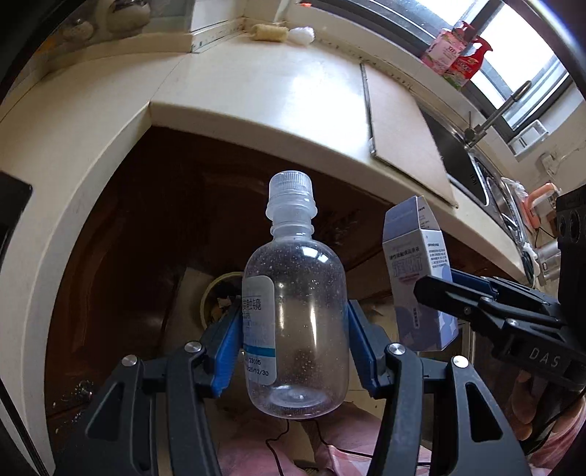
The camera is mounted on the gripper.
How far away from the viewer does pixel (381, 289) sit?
~0.639 m.

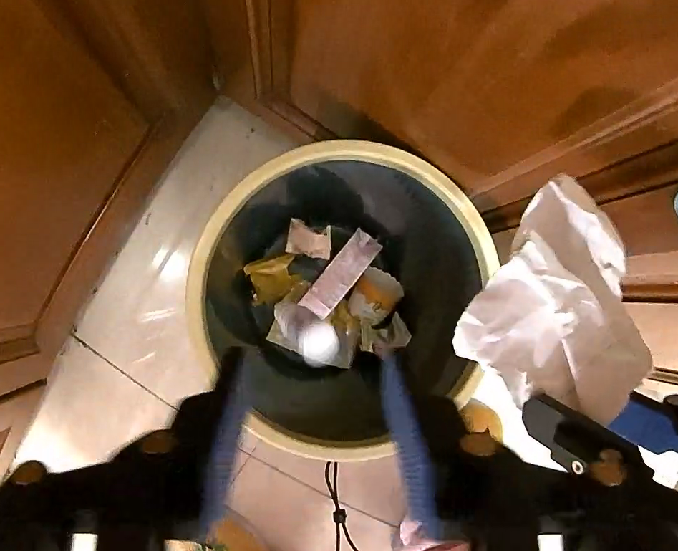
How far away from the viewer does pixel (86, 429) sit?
~0.473 m.

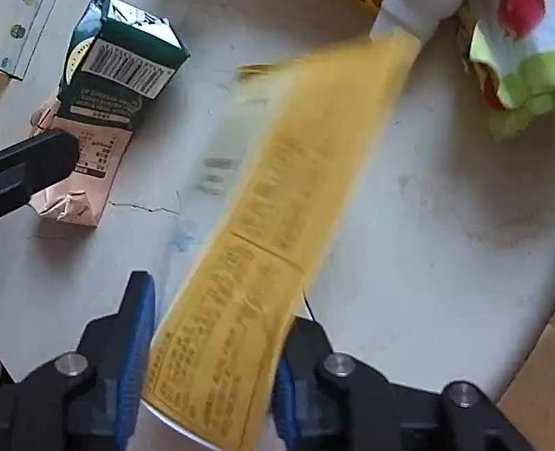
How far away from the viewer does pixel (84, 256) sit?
~0.193 m.

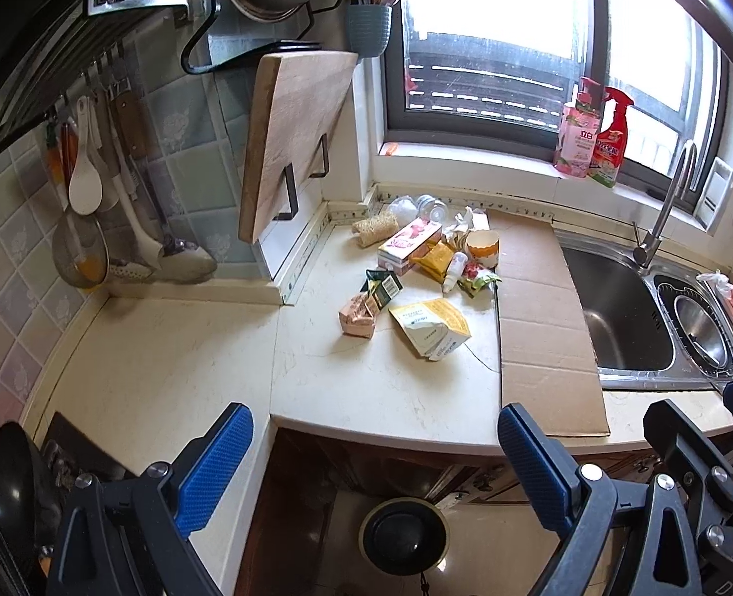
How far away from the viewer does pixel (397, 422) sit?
~0.331 m.

